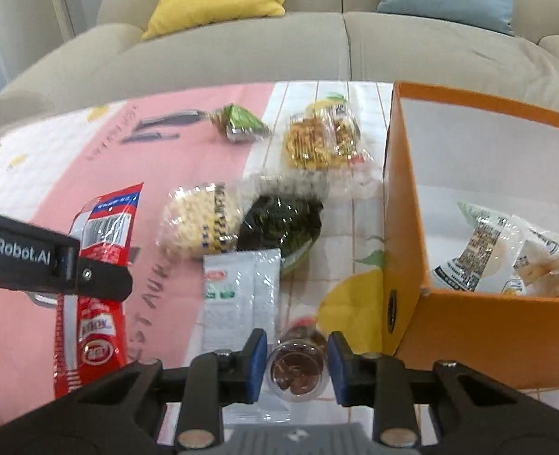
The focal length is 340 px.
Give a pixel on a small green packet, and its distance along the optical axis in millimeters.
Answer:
[242, 124], 414 millimeters

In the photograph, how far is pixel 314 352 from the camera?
132 mm

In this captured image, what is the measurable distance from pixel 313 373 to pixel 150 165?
371 mm

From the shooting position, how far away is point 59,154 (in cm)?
49.9

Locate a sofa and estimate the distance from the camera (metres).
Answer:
(304, 48), 0.687 metres

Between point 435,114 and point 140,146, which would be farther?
point 140,146

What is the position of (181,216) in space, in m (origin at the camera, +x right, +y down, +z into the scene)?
(-0.091, -0.011, 0.314)

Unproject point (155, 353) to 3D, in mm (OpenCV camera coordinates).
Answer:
(-96, 94, 241)

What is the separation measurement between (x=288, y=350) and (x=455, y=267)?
144 mm

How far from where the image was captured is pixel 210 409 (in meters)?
0.064

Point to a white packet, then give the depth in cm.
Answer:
(242,297), 25.4 cm

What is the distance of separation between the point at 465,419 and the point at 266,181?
0.293 metres

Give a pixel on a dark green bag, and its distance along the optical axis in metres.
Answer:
(281, 228), 0.291 metres

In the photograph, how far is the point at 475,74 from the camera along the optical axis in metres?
0.562

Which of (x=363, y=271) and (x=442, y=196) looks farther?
(x=442, y=196)

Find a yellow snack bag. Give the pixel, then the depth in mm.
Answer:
(322, 140), 368 mm

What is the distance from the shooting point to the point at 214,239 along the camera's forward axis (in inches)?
11.43

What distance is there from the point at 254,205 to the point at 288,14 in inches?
33.78

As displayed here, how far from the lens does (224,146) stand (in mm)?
430

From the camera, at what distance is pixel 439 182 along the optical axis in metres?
0.332

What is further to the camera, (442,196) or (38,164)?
(38,164)

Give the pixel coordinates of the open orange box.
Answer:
[534, 320]

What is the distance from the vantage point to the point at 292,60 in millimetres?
641
